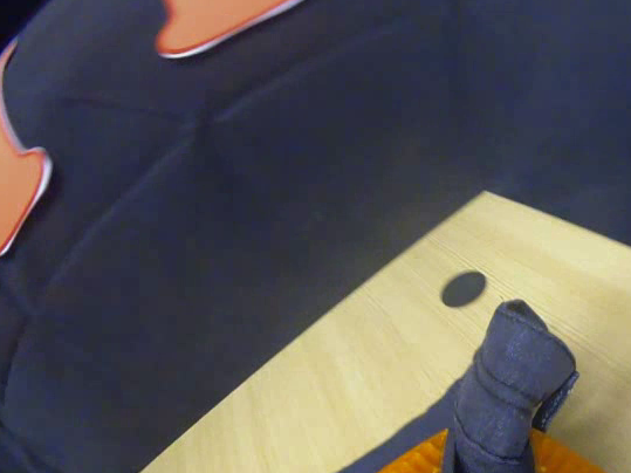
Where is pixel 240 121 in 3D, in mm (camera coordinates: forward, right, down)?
(374, -88, -133)

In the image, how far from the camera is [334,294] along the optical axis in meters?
0.494

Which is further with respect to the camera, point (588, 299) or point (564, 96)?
point (564, 96)

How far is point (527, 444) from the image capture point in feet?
0.322

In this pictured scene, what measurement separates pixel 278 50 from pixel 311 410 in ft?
1.404

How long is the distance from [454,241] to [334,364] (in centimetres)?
23.6

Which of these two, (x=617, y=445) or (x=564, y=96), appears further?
(x=564, y=96)

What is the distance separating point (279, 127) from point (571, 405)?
1.311 feet

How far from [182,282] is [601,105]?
597mm

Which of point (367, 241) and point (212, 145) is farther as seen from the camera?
point (367, 241)

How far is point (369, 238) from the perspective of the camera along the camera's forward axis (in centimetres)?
48.1

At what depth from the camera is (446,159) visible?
471 millimetres

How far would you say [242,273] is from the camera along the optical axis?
441 millimetres

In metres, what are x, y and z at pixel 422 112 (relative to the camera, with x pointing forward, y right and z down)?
(0.431, 0.118, -0.176)

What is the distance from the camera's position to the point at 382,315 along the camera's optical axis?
43.3cm

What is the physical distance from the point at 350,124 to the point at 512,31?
0.251 meters

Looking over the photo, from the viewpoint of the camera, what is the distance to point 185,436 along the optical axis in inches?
19.96

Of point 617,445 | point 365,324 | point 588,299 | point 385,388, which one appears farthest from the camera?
point 365,324

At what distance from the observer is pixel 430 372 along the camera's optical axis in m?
0.315

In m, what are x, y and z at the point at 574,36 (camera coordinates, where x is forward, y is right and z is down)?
(0.340, 0.288, -0.316)

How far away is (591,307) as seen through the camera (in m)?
0.252

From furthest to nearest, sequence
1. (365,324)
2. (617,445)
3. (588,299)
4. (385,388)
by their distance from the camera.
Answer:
(365,324) > (385,388) > (588,299) > (617,445)

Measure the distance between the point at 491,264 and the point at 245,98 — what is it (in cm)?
34.2
